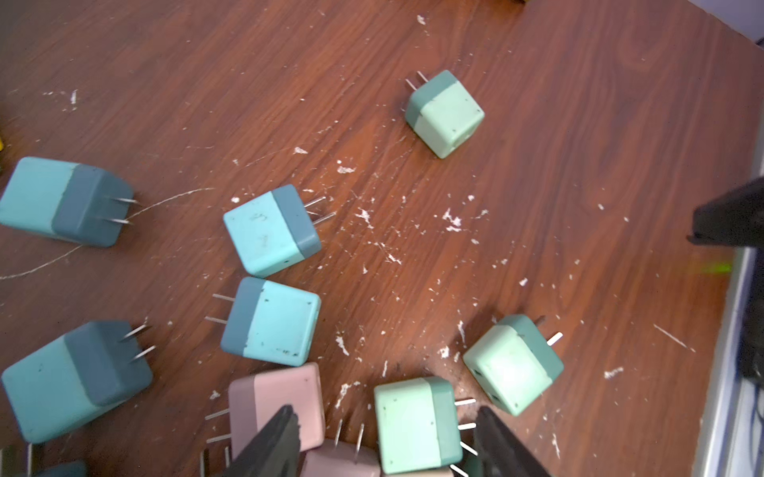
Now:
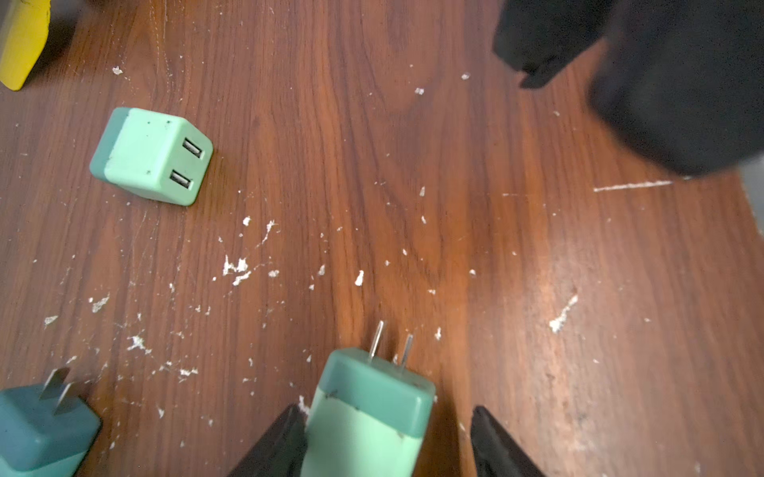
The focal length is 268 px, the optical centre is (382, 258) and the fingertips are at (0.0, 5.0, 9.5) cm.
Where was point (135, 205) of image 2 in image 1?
[399, 125]
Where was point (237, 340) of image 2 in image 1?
[435, 263]
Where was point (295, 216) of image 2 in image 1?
[502, 217]
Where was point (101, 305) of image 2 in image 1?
[346, 171]
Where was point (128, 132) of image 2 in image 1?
[451, 93]
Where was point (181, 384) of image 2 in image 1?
[386, 263]
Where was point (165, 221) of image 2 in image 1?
[416, 153]
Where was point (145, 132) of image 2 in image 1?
[462, 103]
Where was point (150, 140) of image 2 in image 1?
[463, 111]
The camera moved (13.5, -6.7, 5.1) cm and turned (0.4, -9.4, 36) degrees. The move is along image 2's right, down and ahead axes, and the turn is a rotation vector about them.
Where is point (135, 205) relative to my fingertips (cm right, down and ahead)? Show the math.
Match in image 1: (399, 125)
Lens distortion: small
Corrected for the turn = (399, 125) rotated by (-0.4, 9.4, -36) degrees = (359, 129)
Disparity in x = 359 - 135 = 224 px
Pixels from centre = 359 - 382 = -23 px
Depth = (focal length * move right - pixels from centre * move ahead) / disparity = (268 * 13.5 - (-23) * 5.1) / 224 = (3618 - (-117.3)) / 224 = 3735.3 / 224 = 16.7 cm
Right of the camera = (x - centre x) * depth / focal length = (135 - 382) * 16.7 / 268 = -15.4 cm
Down from the camera = (y - centre y) * depth / focal length = (205 - 258) * 16.7 / 268 = -3.3 cm
From the fingertips = (right, down, depth) - fingertips = (-15.4, -3.3, 16.7) - (0.0, 5.0, 9.5) = (-15.4, -8.3, 7.2) cm
If I closed now, would that point be between the fingertips? no
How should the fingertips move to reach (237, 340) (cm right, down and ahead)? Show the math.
Match in image 1: (435, 263)
Lens distortion: small
Corrected for the turn = (435, 263) rotated by (-0.4, 9.4, -36) degrees = (473, 218)
Disparity in x = 473 - 237 = 236 px
Pixels from centre = 473 - 382 = 91 px
Depth = (focal length * move right - pixels from centre * move ahead) / disparity = (268 * 13.5 - 91 * 5.1) / 236 = (3618 - 464.1) / 236 = 3153.9 / 236 = 13.4 cm
Right of the camera ≈ -7.3 cm
Down from the camera ≈ 3.8 cm
From the fingertips = (right, down, depth) - fingertips = (-7.3, 3.8, 13.4) - (0.0, 5.0, 9.5) = (-7.3, -1.2, 3.9) cm
If I closed now, would that point be between the fingertips? no
